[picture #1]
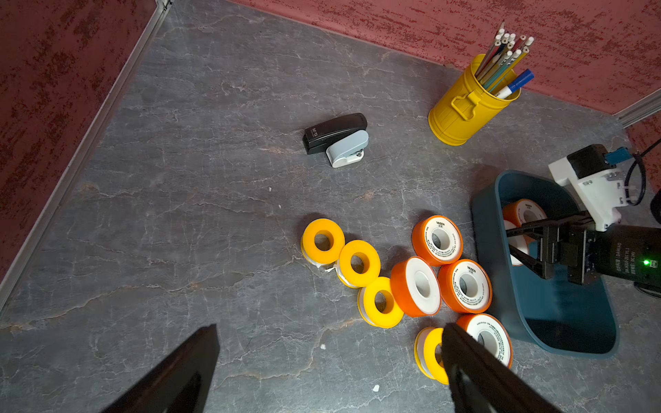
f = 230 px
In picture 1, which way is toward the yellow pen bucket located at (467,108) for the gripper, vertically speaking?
Up
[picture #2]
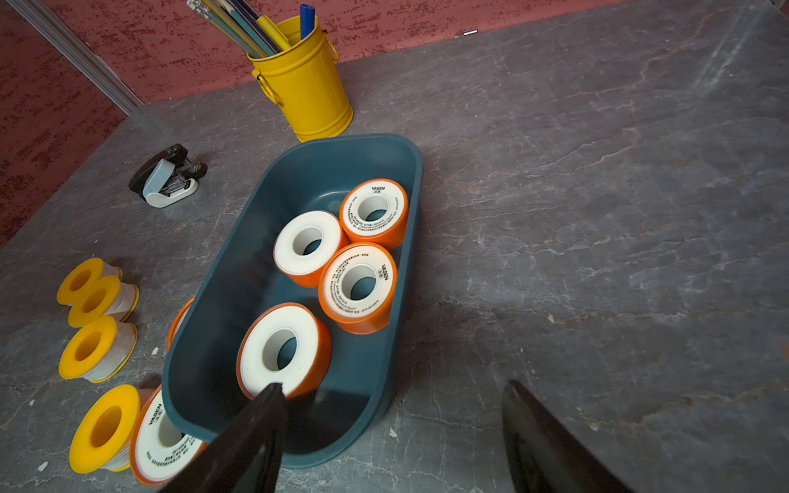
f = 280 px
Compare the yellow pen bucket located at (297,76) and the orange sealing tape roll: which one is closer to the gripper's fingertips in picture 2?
The orange sealing tape roll
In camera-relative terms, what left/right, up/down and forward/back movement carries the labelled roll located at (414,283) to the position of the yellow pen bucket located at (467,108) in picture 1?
Right: 4.7 in, up: 9.6 in and forward: 3.4 in
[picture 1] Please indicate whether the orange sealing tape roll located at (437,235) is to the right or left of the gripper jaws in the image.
Right
